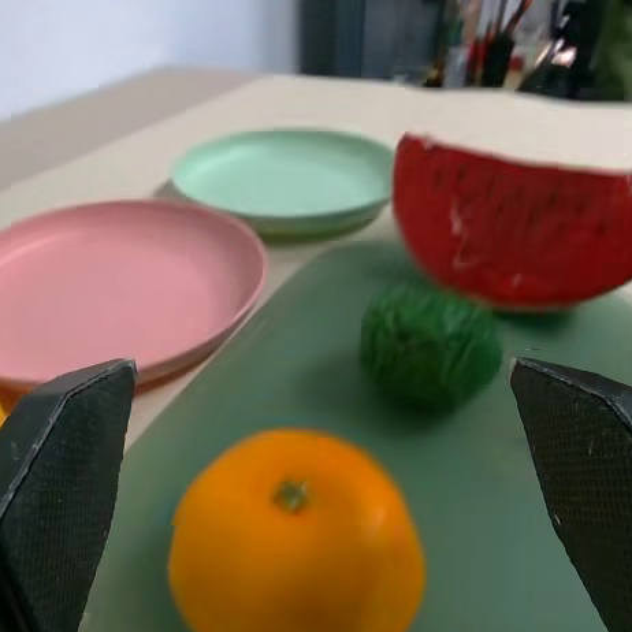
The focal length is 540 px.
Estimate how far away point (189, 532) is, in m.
0.143
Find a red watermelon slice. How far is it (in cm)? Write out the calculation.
Position in the image: (517, 235)
Edges: (528, 309), (551, 166)
Span in the image = √((551 - 528)² + (309 - 166)²) = 145 px
Actual span ≈ 7.5 cm
Depth = focal length × actual span / span in the image = 540 × 7.5 / 145 = 27.9 cm
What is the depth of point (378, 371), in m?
0.230
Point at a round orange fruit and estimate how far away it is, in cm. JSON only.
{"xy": [298, 561], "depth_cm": 13.2}
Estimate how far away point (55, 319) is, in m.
0.309
